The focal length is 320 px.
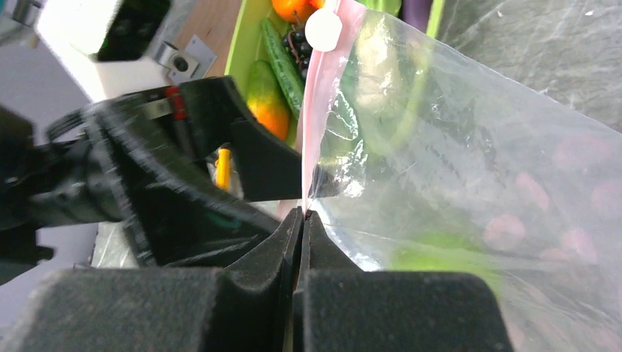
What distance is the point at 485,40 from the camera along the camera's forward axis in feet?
1.139

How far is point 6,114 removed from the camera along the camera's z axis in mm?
168

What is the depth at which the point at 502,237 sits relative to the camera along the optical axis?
307 millimetres

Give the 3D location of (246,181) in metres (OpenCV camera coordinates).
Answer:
(-0.055, 0.005, 0.249)

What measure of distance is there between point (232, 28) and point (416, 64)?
0.359m

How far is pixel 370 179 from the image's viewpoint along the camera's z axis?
0.347 meters

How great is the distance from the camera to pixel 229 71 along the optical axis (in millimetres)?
442

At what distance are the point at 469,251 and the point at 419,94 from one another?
0.567ft

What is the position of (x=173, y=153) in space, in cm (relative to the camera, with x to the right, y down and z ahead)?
(-6.4, -0.9, 14.2)

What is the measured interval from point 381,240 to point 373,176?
69 mm

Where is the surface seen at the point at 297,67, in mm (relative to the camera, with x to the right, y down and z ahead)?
(-26, -146, 431)

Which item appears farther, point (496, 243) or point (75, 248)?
point (75, 248)

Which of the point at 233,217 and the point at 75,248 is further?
the point at 75,248

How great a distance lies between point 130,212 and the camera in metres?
0.134

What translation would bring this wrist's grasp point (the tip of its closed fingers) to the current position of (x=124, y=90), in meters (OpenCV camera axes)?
(-0.094, -0.062, 0.015)

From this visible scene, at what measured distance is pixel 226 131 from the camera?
23.7 centimetres

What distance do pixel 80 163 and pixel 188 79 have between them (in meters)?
0.471

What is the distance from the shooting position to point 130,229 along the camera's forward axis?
137mm

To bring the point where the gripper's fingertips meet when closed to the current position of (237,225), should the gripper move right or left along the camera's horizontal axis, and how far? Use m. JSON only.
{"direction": "left", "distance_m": 0.032}

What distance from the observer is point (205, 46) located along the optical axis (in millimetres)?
593

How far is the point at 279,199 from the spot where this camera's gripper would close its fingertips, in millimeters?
112

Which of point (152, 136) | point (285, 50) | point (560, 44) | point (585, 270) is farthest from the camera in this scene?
point (285, 50)

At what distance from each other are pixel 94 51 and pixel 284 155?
12.8cm

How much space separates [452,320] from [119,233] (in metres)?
0.774

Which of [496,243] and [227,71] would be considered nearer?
[496,243]

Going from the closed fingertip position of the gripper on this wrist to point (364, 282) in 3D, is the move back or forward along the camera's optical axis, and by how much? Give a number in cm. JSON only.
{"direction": "back", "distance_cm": 11.7}

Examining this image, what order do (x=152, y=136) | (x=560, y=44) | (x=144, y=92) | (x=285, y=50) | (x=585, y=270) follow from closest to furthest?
(x=152, y=136) → (x=144, y=92) → (x=585, y=270) → (x=560, y=44) → (x=285, y=50)
